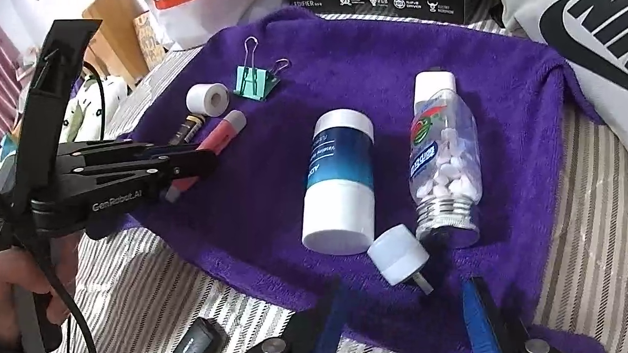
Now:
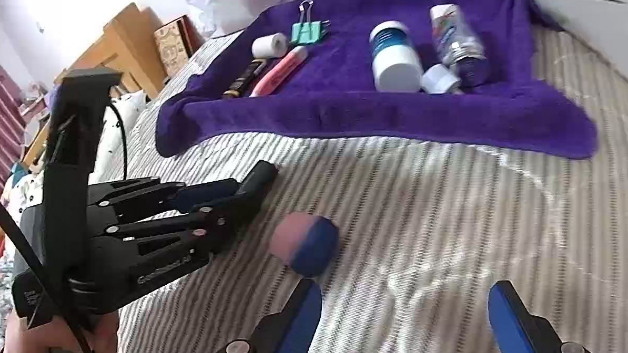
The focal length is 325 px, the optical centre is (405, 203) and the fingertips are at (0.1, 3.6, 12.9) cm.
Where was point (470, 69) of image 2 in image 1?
[451, 234]
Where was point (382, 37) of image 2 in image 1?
[323, 146]
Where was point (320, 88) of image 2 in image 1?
[250, 193]
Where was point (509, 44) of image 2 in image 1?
[524, 159]
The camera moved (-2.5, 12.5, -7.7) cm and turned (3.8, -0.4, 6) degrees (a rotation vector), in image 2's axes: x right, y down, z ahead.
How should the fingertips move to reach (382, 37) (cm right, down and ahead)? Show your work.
Match in image 1: (323, 146)
Lens distortion: too large to triangulate
Estimated depth ≈ 24.3 cm
Right of the camera ≈ -1.9 cm
Down from the camera ≈ -13.7 cm
From the fingertips = (right, down, depth) - fingertips = (-1.9, -13.7, 24.3) - (0.1, 3.6, 12.9) = (-2.0, -17.3, 11.4) cm
Is that point where the fingertips would close? no
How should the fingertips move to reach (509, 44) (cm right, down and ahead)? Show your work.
Match in image 1: (524, 159)
Lens distortion: too large to triangulate
Estimated depth ≈ 25.7 cm
Right of the camera ≈ 9.4 cm
Down from the camera ≈ -14.4 cm
From the fingertips = (right, down, depth) - fingertips = (9.4, -14.4, 25.7) - (0.1, 3.6, 12.9) = (9.3, -18.0, 12.8) cm
Is that point where the fingertips would close? no
